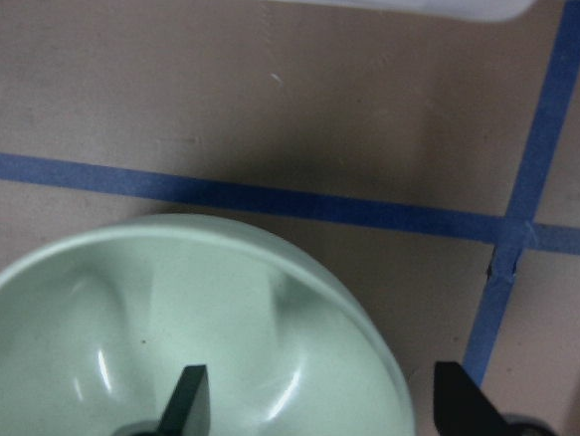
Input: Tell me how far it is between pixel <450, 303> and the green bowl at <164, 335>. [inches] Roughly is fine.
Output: Around 4 in
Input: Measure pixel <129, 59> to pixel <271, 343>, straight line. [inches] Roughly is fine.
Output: Around 5 in
